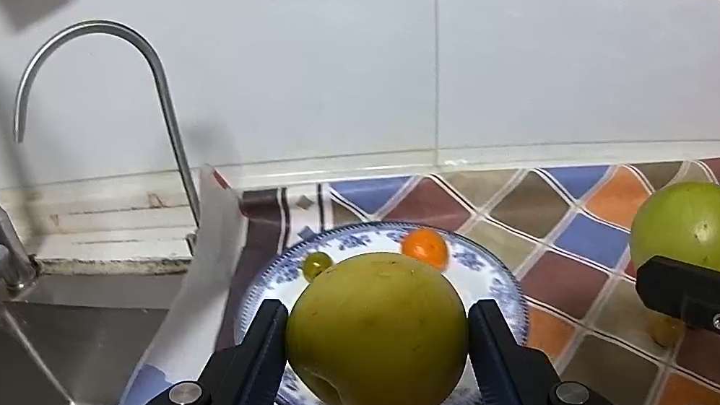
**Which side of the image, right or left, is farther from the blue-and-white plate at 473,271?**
Left.

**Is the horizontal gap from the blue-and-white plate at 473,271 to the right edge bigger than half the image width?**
No.

